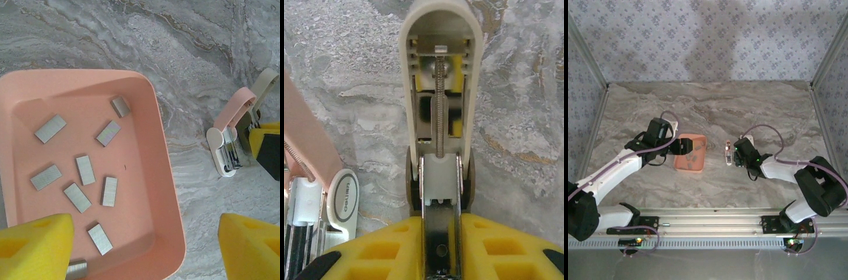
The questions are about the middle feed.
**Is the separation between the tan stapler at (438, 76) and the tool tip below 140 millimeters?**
Yes

